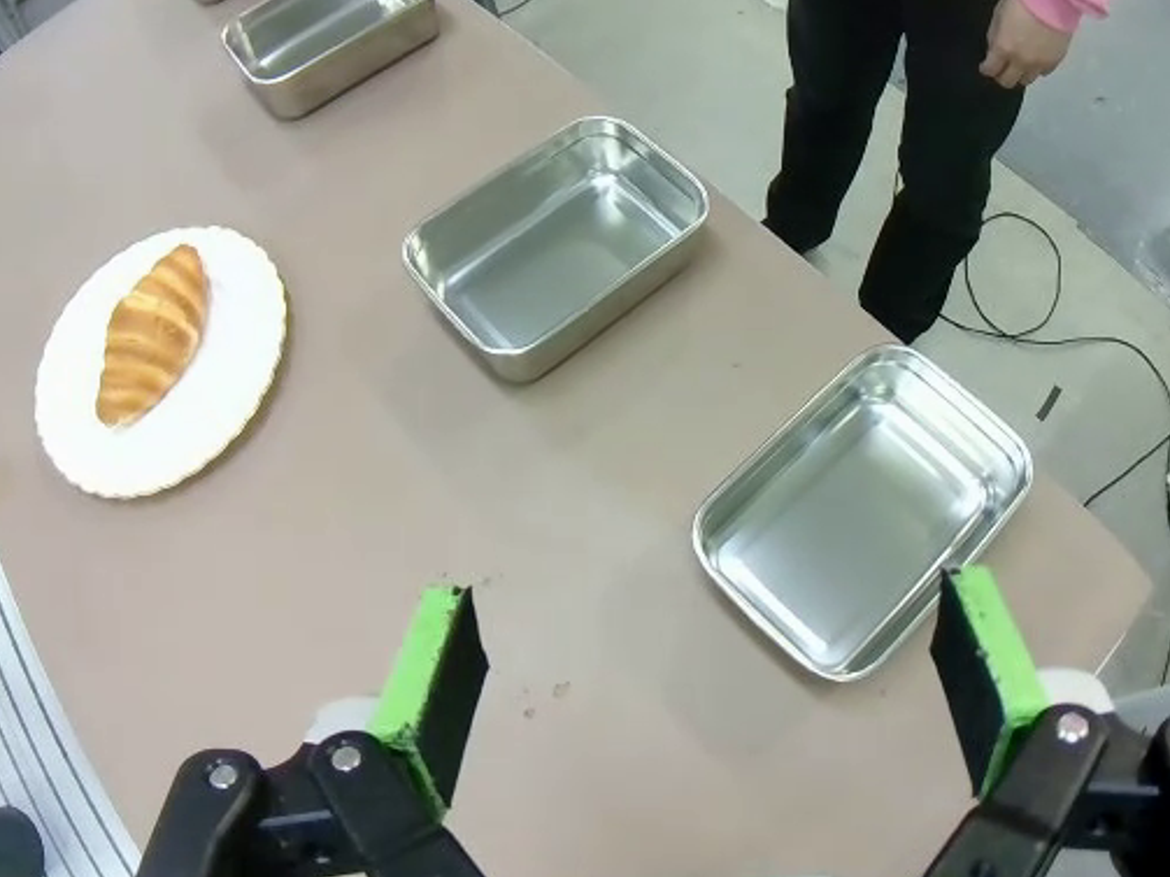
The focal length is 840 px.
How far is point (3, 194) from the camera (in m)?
0.632
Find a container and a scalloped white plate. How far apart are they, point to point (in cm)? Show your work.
Container: pixel (582, 226), depth ≈ 60.2 cm
Scalloped white plate: pixel (138, 459), depth ≈ 49.8 cm
Offset in the image plane ≈ 34.6 cm
Depth offset = 60.2 - 49.8 = 10.4 cm
Total distance = √(offset in the image plane² + depth offset²) = √(34.6² + 10.4²) = 36.1 cm
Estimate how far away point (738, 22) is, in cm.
209.7
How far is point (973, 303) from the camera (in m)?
1.672
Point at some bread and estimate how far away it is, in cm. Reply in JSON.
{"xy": [154, 336], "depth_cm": 51.0}
